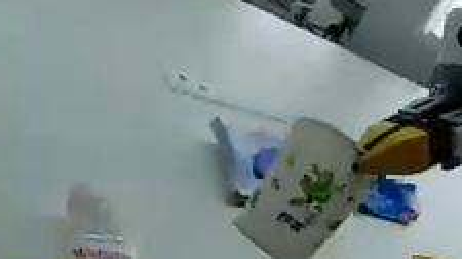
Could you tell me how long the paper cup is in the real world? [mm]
Roughly 88 millimeters.
